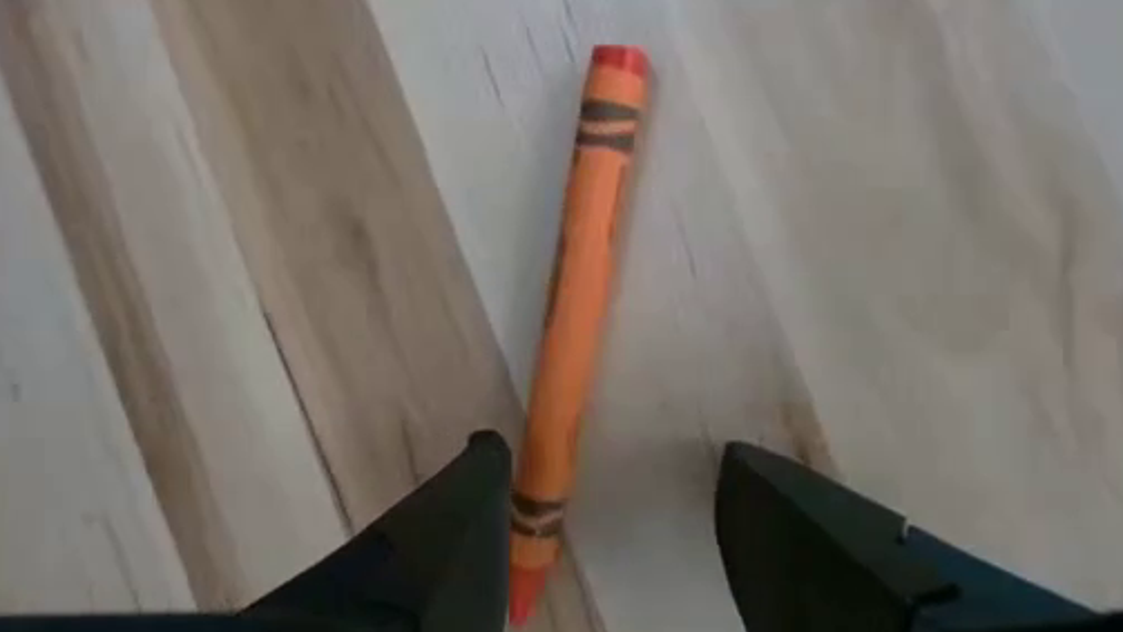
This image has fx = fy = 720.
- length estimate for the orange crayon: 9 cm
